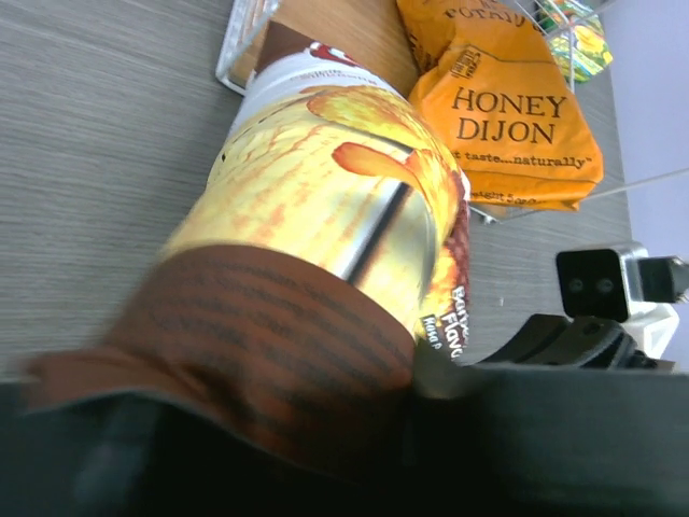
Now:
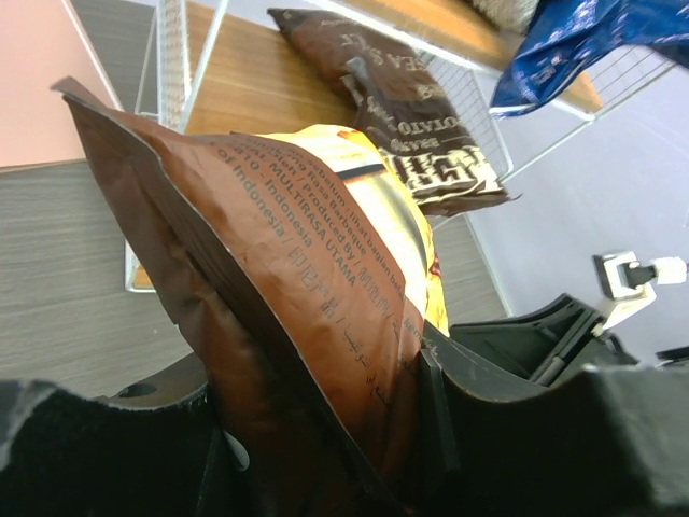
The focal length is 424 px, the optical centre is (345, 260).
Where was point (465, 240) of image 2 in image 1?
[623, 222]
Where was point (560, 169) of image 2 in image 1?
out of view
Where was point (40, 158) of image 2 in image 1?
out of view
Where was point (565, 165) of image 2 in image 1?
out of view
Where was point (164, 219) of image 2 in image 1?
moved
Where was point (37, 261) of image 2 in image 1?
out of view
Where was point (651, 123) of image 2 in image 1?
out of view
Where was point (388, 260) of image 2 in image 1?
moved
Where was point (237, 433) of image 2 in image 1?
on the gripper
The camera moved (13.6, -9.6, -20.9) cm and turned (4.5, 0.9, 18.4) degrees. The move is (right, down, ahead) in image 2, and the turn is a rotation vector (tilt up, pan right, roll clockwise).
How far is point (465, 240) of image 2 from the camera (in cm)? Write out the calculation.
In image 1: (623, 222)
Lens distortion: small
With the camera's turn undone = (623, 222) rotated by (-4.5, -0.9, -18.4) degrees = (590, 172)
Shift in x = 590 − 465 = 125 px
Pixels from centre = 590 − 345 = 245 px
Depth = (focal length × move right − pixels from centre × move ahead) / shift = (424 × 13.6 − 245 × (-20.9)) / 125 = (5766.4 − (-5120.5)) / 125 = 10886.9 / 125 = 87.1 cm
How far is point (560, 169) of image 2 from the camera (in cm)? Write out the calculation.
In image 1: out of view, so can't triangulate
Depth ≈ 79.0 cm
